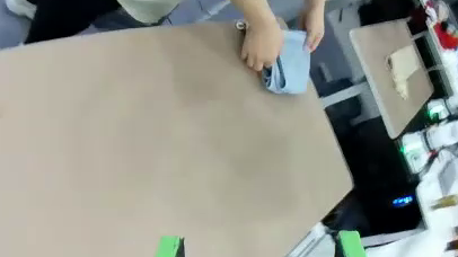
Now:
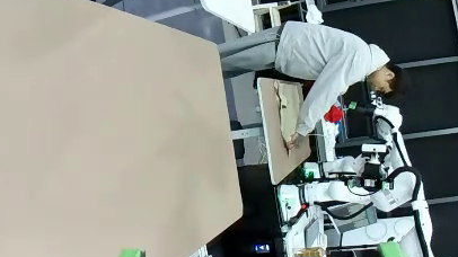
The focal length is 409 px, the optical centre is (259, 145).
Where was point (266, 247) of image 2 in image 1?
[407, 199]
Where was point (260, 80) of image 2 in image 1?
[355, 34]
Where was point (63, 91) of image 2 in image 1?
[104, 134]
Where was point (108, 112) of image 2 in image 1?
[162, 135]
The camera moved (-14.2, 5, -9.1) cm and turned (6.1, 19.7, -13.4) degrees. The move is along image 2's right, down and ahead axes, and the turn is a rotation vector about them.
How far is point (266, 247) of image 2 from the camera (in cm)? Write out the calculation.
Match in image 1: (407, 199)
Lens distortion: too large to triangulate
Estimated depth ≈ 312.9 cm
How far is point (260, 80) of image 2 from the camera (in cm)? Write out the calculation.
Match in image 1: (355, 34)
Lens distortion: too large to triangulate
Estimated depth ≈ 217.1 cm
